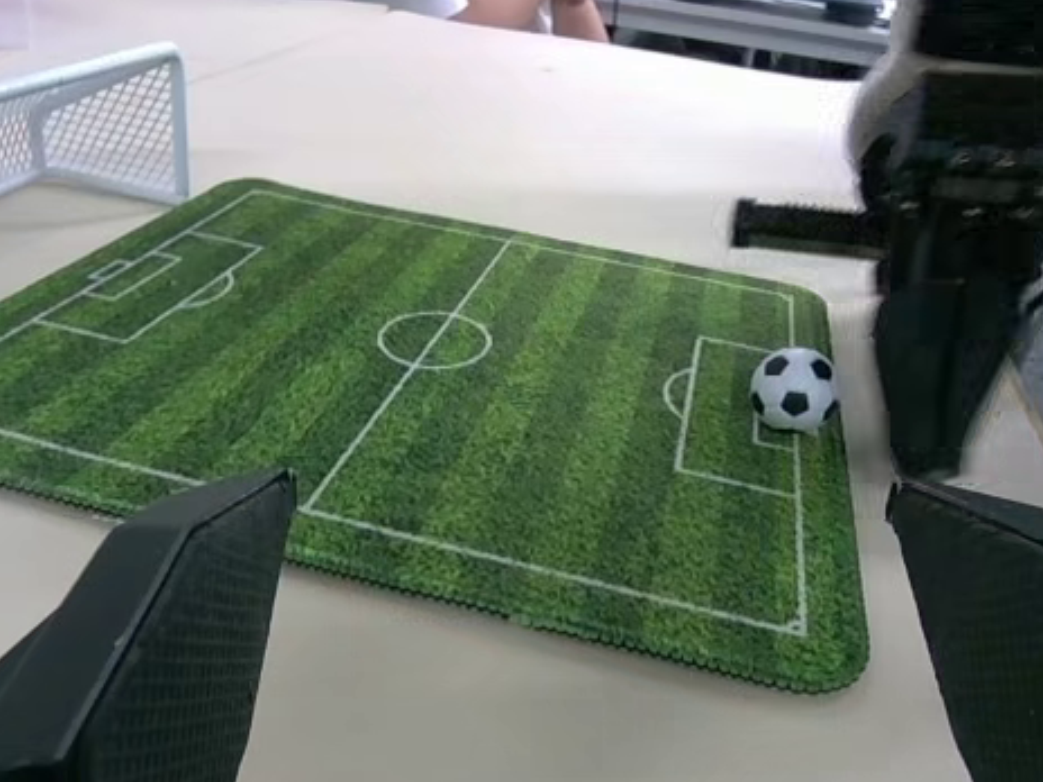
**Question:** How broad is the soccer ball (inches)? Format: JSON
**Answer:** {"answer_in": 0.9}

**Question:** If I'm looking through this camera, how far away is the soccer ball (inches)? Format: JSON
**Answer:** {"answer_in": 9.2}

